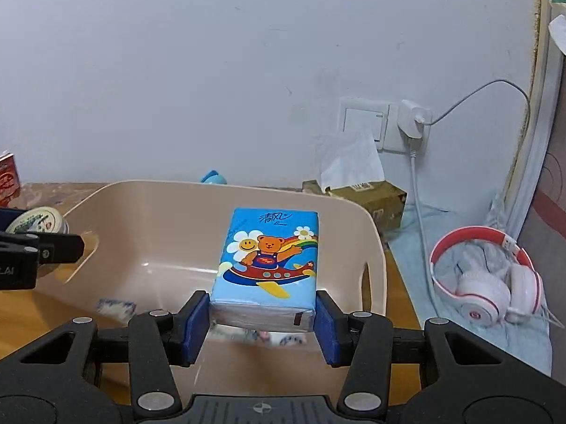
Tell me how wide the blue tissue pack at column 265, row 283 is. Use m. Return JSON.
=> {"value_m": 0.04}
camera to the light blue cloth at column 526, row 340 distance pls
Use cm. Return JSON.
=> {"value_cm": 41}
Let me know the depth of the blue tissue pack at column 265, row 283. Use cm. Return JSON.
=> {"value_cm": 14}
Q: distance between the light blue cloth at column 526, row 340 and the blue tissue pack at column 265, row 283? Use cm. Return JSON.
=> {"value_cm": 52}
